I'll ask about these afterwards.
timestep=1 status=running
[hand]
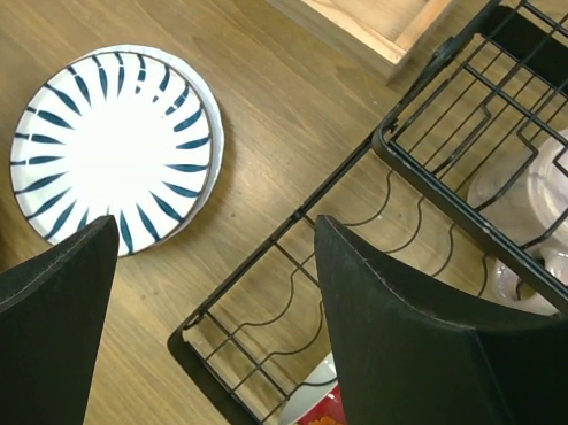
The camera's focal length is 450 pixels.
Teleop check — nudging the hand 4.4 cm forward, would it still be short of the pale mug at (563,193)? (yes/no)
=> yes
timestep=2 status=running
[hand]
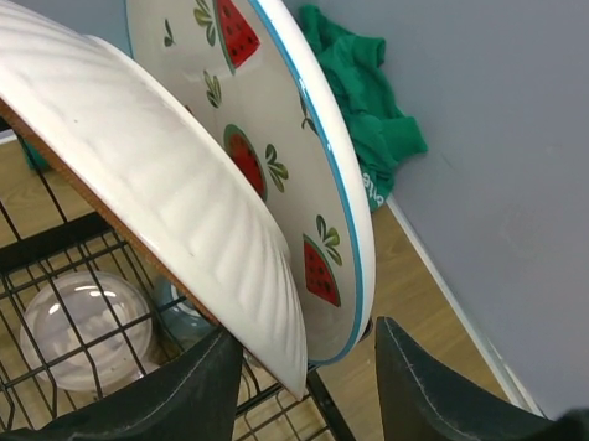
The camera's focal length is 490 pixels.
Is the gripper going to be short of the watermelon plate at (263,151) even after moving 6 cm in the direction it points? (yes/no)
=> yes
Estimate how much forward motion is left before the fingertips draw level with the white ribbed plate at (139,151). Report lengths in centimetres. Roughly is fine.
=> approximately 2 cm
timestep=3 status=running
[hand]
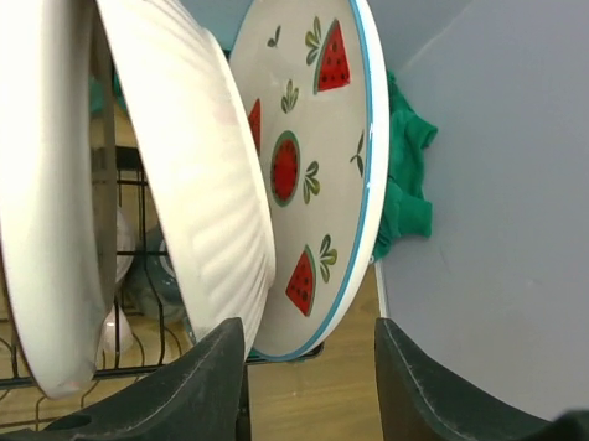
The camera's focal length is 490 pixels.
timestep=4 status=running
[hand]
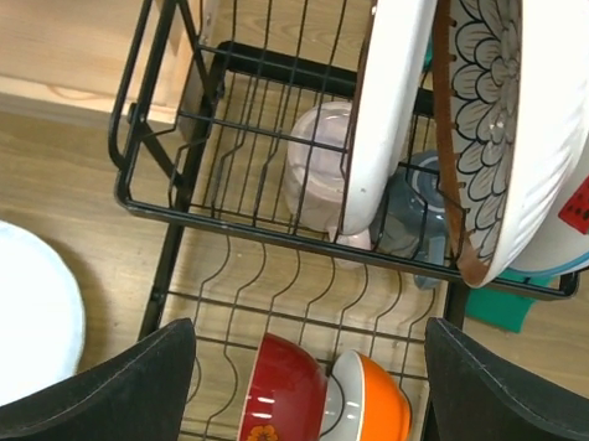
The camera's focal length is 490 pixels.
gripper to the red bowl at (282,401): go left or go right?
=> left
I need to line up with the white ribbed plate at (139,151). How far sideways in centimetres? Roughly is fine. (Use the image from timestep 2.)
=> left by 4 cm
